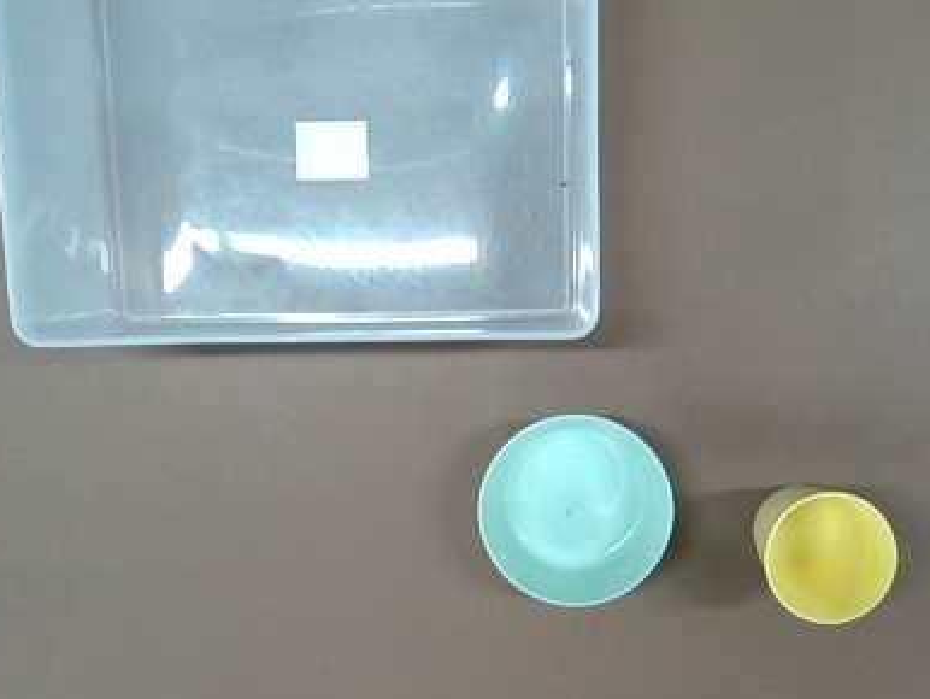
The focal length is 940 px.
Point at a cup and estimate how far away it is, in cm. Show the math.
Pixel: (830, 557)
Edges: (826, 490), (826, 625)
Apparent size = 625 - 490 = 135 px
True size ≈ 8.2 cm
Depth = focal length * true size / apparent size = 940 * 8.2 / 135 = 57.1 cm
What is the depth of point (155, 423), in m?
0.608
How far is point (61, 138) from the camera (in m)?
0.542
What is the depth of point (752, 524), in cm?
61.4
